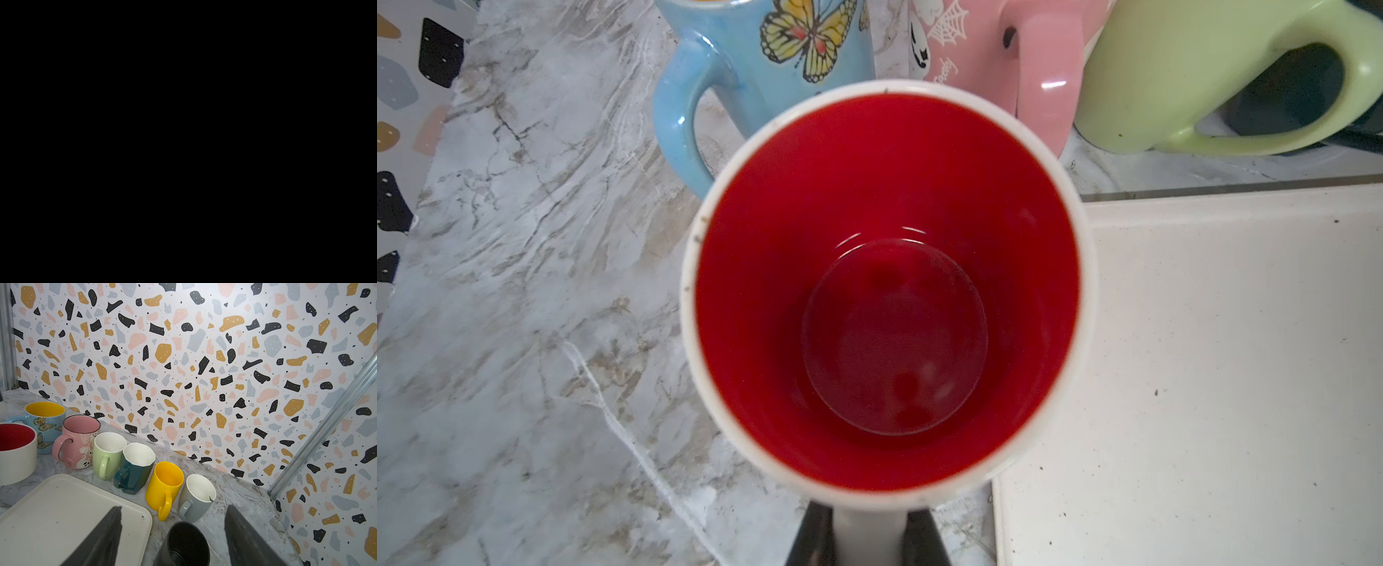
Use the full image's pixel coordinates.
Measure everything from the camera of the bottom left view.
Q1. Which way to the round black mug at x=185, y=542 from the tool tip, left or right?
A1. right

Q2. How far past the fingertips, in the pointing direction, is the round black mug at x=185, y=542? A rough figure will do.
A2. 122 mm

